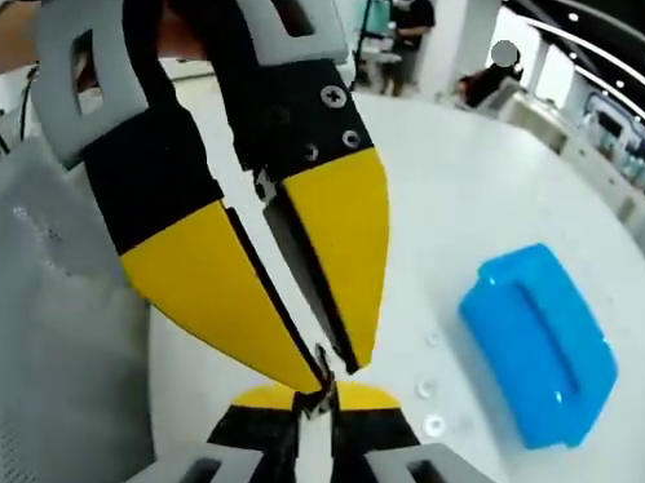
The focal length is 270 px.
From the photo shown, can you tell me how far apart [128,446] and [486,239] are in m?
0.397

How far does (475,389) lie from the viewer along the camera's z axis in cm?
16.7

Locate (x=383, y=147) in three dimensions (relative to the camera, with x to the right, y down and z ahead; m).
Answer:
(0.097, -0.148, 0.410)

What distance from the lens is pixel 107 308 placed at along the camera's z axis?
172 mm

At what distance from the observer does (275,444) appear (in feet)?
0.182

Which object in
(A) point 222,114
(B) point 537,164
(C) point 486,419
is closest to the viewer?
(C) point 486,419

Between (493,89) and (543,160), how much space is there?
929 mm

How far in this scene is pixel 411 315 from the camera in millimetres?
210

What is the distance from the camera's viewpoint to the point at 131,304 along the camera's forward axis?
180mm

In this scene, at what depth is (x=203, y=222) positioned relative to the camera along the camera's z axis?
0.050 meters

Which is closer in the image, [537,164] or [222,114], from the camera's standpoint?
[222,114]

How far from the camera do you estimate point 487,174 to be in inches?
16.36

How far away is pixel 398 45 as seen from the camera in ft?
5.531

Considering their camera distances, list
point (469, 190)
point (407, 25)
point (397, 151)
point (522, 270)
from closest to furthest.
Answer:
point (522, 270)
point (469, 190)
point (397, 151)
point (407, 25)

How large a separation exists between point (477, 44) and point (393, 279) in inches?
152.31

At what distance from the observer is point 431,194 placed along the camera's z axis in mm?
337

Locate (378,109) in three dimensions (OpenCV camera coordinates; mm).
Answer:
(126, -296, 554)

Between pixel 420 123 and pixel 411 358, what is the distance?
20.27 inches

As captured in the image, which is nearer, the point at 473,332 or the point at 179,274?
the point at 179,274

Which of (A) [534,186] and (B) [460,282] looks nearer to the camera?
(B) [460,282]

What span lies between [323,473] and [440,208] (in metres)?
0.303

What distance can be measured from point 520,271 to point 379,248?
0.867 feet

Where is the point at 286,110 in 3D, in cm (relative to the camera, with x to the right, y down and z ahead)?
(-0.7, -2.7, 5.2)
